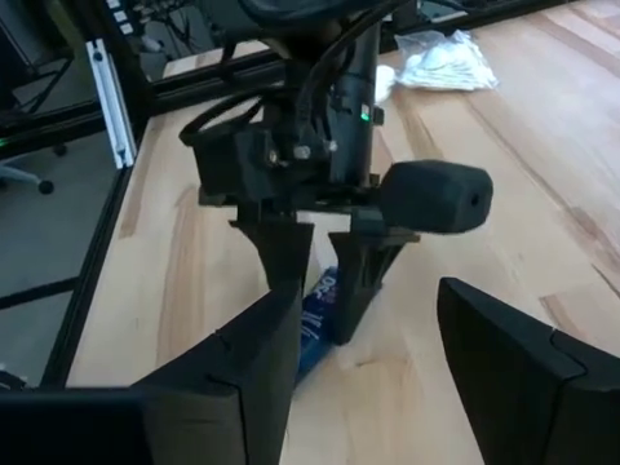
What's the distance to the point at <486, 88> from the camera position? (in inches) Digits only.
17.0
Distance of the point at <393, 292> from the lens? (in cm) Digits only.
28.3
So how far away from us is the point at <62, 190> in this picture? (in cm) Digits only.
222.2
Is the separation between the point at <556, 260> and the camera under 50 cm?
Yes.
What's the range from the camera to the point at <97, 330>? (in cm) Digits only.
32.6
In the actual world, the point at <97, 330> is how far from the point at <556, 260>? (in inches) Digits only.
13.1
